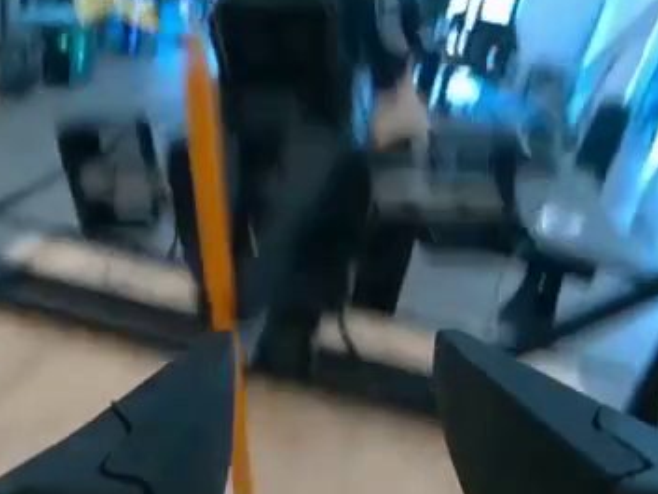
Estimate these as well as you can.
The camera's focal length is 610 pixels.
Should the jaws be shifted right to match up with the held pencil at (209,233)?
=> no
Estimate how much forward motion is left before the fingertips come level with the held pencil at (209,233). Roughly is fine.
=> About 3 in, forward only.
